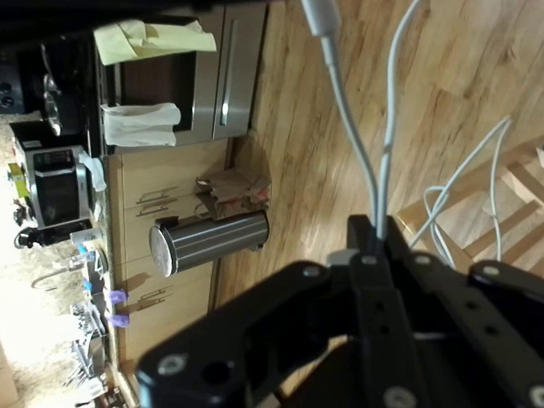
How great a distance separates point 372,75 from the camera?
5.765 ft

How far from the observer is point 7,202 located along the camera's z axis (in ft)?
8.12

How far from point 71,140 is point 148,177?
0.41 meters

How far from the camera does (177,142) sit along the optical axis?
7.358 feet

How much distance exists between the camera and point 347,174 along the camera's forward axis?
2013 mm

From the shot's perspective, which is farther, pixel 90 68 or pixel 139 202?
pixel 139 202

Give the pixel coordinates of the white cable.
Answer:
(390, 107)

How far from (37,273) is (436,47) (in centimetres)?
270.9

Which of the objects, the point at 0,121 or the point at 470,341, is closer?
the point at 470,341

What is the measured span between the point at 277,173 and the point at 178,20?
3.134ft

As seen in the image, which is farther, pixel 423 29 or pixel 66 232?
pixel 66 232

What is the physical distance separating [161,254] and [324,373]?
7.810 feet

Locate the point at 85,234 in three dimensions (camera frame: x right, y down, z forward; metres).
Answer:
(-1.074, 0.179, 2.480)

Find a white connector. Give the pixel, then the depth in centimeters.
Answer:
(320, 17), 13.9 centimeters

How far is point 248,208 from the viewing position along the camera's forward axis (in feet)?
8.30

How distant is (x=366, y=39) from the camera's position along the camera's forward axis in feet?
5.69

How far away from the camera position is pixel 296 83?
6.984 feet

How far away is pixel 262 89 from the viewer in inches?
92.67

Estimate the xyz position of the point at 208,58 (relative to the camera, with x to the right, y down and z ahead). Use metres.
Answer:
(-0.313, -0.724, 2.088)
